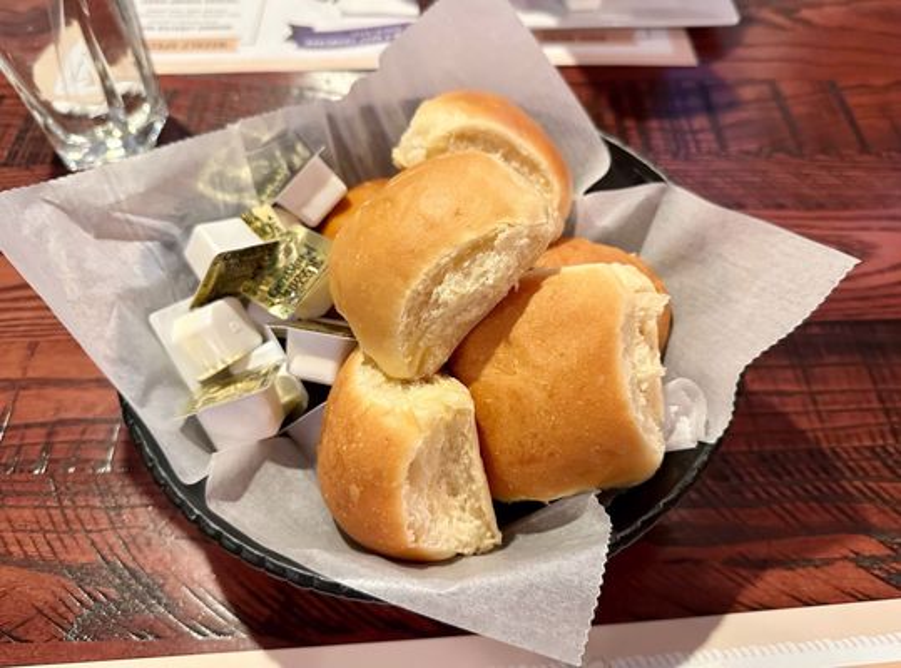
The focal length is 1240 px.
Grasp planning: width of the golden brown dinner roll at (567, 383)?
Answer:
7.3 cm
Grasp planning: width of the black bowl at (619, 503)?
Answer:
17.9 cm
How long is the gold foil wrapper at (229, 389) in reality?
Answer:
3.7 cm
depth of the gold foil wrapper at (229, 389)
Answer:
44.6 cm
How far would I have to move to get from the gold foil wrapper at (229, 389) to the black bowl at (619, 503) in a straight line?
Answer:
14.5 cm
